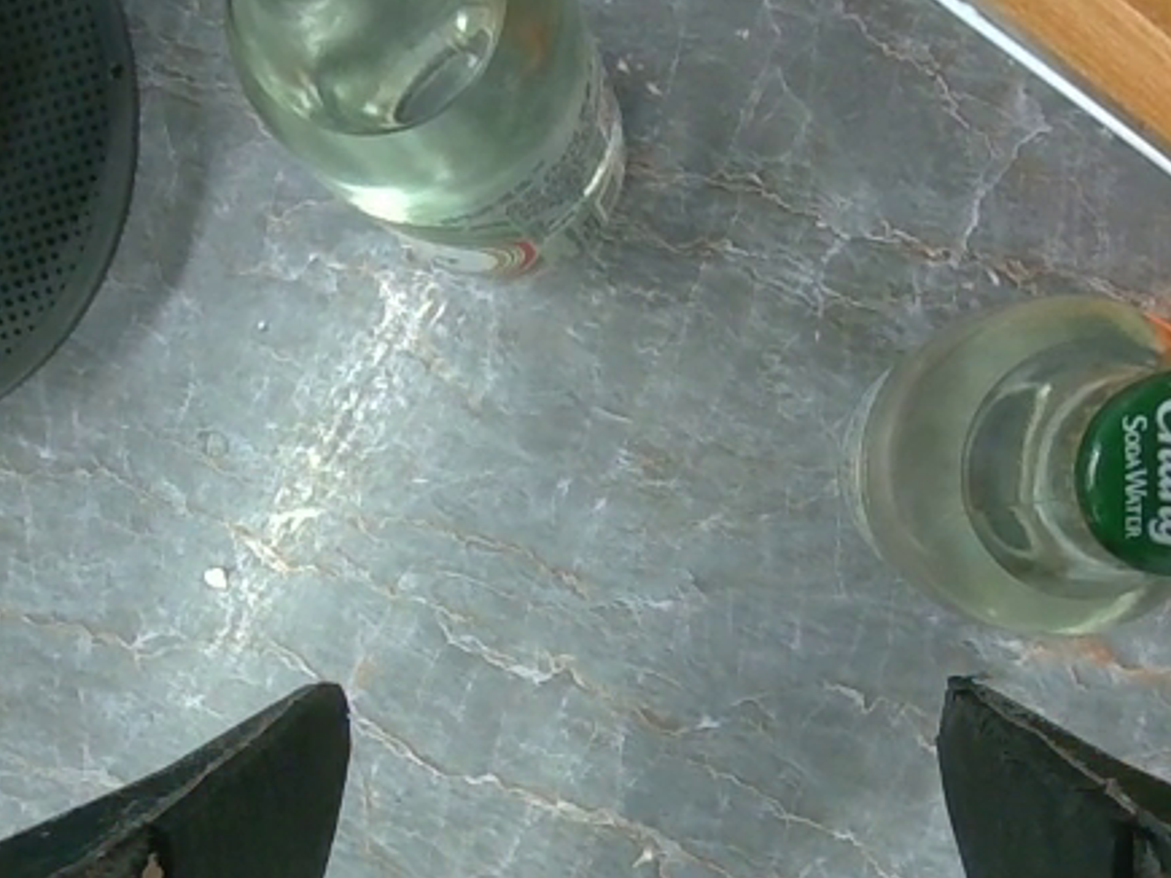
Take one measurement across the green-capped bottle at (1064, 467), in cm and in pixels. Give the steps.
Physical size ≈ 5.8 cm
Endpoints: (980, 319), (1146, 609)
Size in pixels = √((1146 - 980)² + (609 - 319)²) = 334 px
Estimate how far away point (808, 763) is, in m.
0.314
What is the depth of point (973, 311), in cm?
29.5
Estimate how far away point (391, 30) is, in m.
0.165
